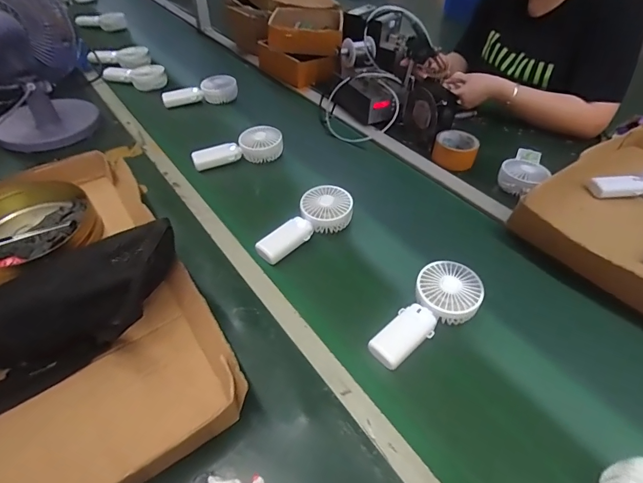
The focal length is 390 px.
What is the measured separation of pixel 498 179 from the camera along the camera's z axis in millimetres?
760

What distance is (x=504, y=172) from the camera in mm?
739

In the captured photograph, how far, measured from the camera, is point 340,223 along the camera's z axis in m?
0.654

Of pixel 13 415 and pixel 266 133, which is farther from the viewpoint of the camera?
pixel 266 133

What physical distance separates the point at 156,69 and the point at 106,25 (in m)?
0.568

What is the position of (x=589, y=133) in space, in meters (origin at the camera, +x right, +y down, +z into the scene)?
(0.604, -0.243, 0.871)

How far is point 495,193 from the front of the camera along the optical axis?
0.753m

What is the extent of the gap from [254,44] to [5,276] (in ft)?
3.206

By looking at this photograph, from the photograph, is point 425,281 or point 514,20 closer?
point 425,281

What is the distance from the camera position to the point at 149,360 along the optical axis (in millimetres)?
478

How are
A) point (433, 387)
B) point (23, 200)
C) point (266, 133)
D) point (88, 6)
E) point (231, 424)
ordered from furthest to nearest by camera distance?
point (88, 6) > point (266, 133) > point (23, 200) > point (433, 387) > point (231, 424)

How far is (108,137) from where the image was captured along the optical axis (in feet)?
2.876

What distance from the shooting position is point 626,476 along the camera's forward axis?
14.00 inches

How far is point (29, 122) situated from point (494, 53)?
43.65 inches

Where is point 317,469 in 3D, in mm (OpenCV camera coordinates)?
(-4, 232, 402)

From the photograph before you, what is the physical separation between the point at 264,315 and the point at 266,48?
80.6cm

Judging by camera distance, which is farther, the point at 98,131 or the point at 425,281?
the point at 98,131

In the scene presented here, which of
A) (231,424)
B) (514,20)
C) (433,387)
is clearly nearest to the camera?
(231,424)

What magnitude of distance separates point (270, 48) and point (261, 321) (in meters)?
0.819

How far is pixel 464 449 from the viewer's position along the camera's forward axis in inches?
18.72

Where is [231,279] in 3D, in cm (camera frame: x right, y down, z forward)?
(-13.0, 5.5, 56.8)

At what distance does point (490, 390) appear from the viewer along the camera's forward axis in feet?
1.611

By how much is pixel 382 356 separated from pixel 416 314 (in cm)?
7.6
